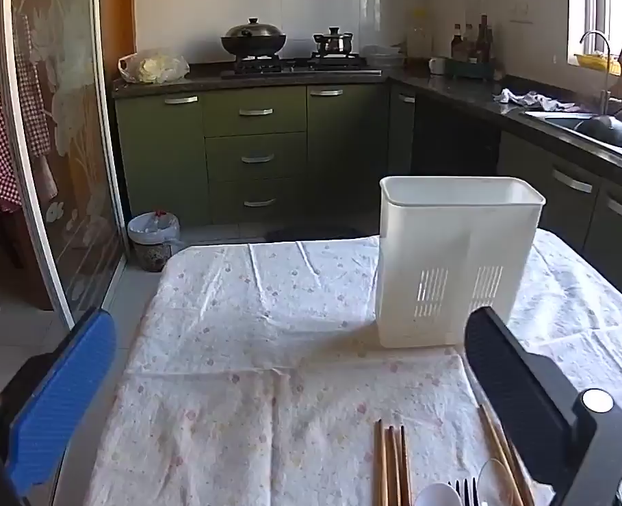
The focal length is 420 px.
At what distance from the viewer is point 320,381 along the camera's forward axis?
0.37 metres

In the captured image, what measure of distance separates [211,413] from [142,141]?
171.1cm

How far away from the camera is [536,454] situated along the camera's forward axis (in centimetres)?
7.1

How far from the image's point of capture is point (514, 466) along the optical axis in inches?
10.84

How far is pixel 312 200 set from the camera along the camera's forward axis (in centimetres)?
209.9

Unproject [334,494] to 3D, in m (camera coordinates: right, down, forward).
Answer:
(0.019, 0.178, 0.272)

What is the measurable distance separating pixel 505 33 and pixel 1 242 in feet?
9.27

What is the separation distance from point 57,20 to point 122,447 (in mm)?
1351

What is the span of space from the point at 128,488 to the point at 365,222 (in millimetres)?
2019

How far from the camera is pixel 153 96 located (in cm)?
167.4

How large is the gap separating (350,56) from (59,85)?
4.711 ft

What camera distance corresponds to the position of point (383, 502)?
260mm

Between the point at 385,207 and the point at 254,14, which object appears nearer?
the point at 385,207

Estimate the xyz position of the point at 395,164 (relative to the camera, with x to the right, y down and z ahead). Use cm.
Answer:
(40.4, -41.3, 194.8)

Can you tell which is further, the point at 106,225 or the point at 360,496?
the point at 106,225

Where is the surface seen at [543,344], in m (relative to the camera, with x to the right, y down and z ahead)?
(0.246, 0.104, 0.392)

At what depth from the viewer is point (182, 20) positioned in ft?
6.55

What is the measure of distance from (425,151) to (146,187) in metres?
1.28

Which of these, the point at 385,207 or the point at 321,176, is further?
the point at 321,176

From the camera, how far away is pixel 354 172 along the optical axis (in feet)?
6.75

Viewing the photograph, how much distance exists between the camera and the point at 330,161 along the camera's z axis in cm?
200.0

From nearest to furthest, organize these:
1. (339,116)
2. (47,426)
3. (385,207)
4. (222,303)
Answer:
(47,426) < (385,207) < (222,303) < (339,116)

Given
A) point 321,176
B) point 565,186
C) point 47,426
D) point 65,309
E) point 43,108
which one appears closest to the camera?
point 47,426
